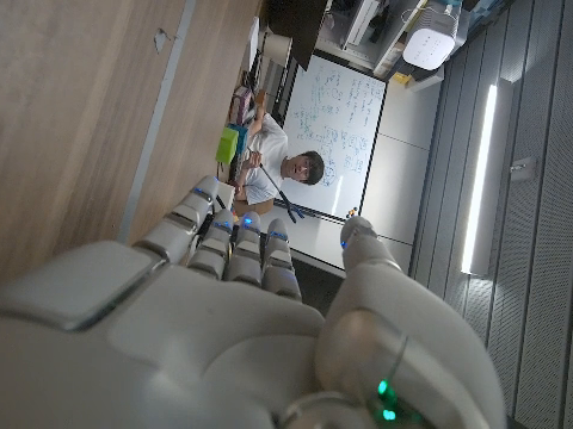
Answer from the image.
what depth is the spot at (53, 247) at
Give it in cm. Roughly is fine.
17 cm.
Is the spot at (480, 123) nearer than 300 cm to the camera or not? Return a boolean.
True
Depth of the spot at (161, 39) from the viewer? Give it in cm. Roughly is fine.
23 cm.
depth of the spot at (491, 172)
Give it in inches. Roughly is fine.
67 in.
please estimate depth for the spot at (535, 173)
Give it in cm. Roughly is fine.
148 cm.
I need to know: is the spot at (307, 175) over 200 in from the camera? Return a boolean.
False
